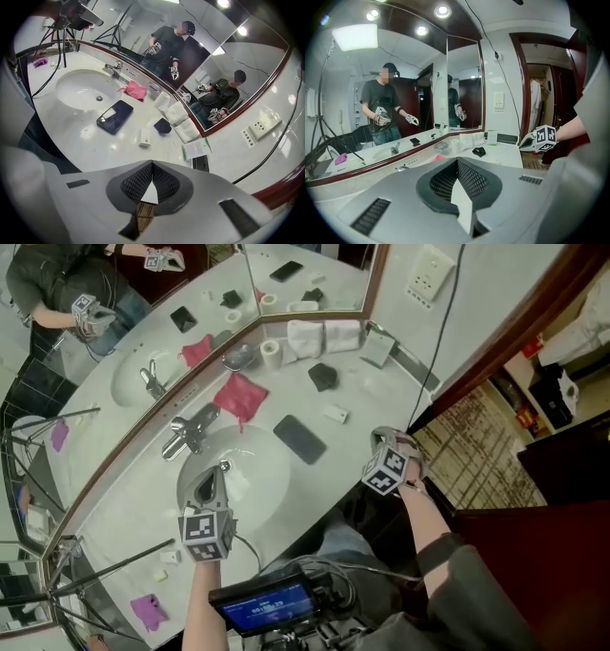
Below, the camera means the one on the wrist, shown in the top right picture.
Query: How far does the point at (x=403, y=92) lie from the point of view of this shot? Reply in plain English.
Result: The point at (x=403, y=92) has a depth from the camera of 133.8 cm.
Query: How far does the point at (x=434, y=83) lie from the point of view of this shot? Reply in plain English.
Result: The point at (x=434, y=83) has a depth from the camera of 108.3 cm.
Query: How far does the point at (x=514, y=153) lie from the point of view of this shot? Reply in plain English.
Result: The point at (x=514, y=153) has a depth from the camera of 45.8 cm.
Query: How far does the point at (x=482, y=140) lie from the point of view of this shot? Reply in plain English.
Result: The point at (x=482, y=140) has a depth from the camera of 68.3 cm.
